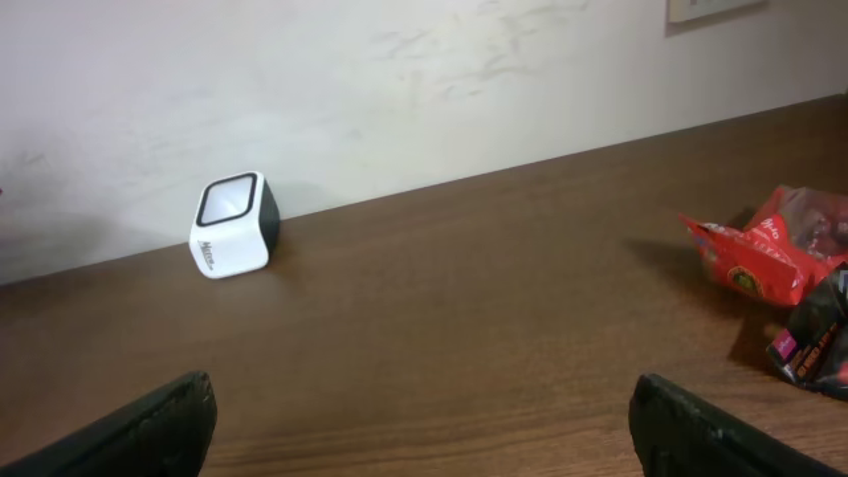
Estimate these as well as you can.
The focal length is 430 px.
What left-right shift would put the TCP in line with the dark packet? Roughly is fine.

9 in to the right

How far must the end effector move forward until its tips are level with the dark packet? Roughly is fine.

5 in

